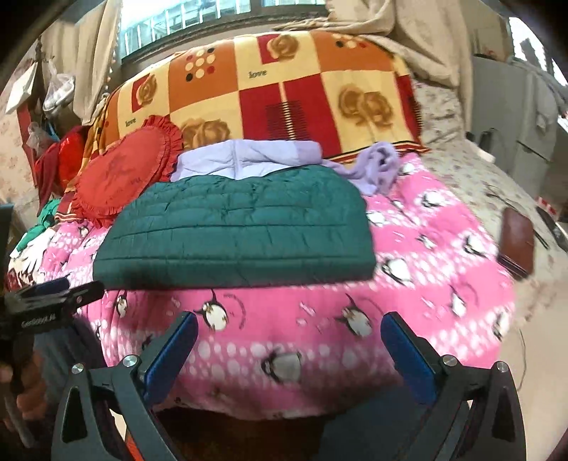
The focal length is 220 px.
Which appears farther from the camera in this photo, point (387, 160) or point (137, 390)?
point (387, 160)

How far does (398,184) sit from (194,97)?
0.684m

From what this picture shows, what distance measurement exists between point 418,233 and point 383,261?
0.130 meters

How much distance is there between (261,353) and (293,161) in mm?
472

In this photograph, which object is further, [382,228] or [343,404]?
[382,228]

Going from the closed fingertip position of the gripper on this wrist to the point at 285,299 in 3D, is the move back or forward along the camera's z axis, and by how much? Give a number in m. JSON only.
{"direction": "forward", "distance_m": 0.157}

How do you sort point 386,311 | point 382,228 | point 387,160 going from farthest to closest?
point 387,160, point 382,228, point 386,311

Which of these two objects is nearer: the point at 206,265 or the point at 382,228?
the point at 206,265

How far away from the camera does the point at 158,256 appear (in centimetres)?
25.8

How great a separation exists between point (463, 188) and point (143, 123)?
103.1 cm

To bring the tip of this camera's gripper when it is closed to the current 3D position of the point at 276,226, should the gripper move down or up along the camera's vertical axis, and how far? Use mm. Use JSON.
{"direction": "up", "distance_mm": 65}

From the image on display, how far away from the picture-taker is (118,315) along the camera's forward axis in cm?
27.7

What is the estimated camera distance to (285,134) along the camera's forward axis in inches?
22.59

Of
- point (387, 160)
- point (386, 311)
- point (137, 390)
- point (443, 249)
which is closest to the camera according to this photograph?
point (137, 390)

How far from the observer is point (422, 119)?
52.7 cm

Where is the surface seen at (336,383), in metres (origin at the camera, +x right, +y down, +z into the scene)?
(0.065, 0.173, 0.235)

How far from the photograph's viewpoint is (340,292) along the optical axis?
288 millimetres

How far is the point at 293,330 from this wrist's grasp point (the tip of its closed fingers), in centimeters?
14.8

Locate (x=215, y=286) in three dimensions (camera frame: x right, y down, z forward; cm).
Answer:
(-9.4, 5.1, 28.0)

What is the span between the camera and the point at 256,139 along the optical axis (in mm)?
583

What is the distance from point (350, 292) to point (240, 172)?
16.36 inches

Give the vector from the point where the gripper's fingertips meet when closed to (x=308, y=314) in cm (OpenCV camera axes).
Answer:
(2.8, 4.8, 14.2)

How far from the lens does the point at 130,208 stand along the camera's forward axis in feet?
1.184

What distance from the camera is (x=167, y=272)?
10.24 inches

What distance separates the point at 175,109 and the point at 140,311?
666mm

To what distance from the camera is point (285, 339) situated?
0.256m

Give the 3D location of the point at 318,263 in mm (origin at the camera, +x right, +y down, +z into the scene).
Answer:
(39, 17, 256)
